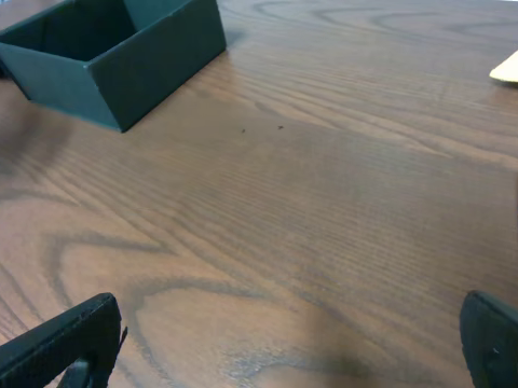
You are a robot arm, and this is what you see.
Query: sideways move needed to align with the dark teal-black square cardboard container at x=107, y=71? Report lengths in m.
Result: Looks like 0.175 meters to the left.
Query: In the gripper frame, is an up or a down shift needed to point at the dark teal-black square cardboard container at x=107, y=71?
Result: You'd move up.
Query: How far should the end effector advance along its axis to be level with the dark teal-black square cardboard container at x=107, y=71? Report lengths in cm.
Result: Estimated 28.3 centimeters.
